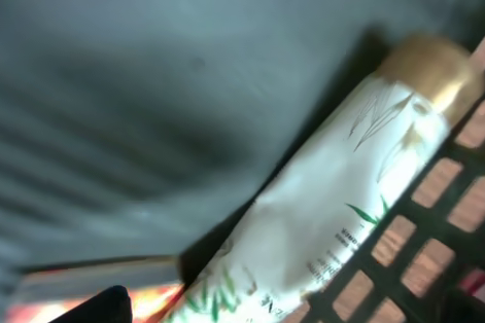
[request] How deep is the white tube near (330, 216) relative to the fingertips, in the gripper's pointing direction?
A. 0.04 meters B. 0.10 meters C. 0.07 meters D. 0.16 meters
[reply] C.
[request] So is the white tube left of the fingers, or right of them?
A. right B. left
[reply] A.
